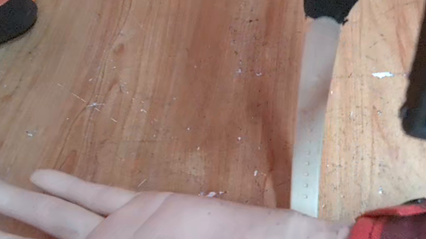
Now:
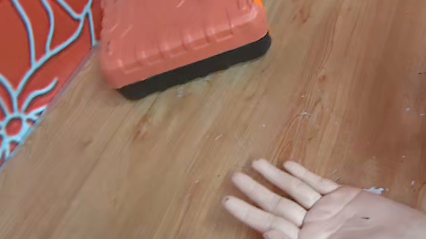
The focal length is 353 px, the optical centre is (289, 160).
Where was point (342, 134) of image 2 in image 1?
[151, 124]
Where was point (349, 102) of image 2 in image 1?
[158, 76]
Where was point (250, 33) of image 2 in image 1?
out of view
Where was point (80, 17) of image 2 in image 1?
out of view
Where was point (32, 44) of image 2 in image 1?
out of view
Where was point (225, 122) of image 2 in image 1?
out of view
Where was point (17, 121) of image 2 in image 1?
out of view
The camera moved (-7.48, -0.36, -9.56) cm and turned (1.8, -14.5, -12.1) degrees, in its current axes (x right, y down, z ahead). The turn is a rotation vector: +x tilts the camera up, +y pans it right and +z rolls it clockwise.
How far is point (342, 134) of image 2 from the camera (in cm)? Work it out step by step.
In image 1: (151, 124)
Lens distortion: small
With the camera's turn undone = (151, 124) rotated by (-1.8, 14.5, 12.1) degrees = (255, 120)
Parallax in x = 255 - 342 = -87 px
Pixels from centre = 255 - 289 = -34 px
Depth = (focal length * move right - pixels from centre * move ahead) / parallax = (353 * (-7.48) - (-34) * (-9.56)) / (-87) = (-2640.44 - 325.04) / (-87) = -2965.48 / (-87) = 34.1 cm
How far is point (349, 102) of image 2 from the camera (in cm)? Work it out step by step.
In image 1: (158, 76)
Lens distortion: small, but non-square pixels can throw off triangulation
Depth by eye ≈ 35.7 cm
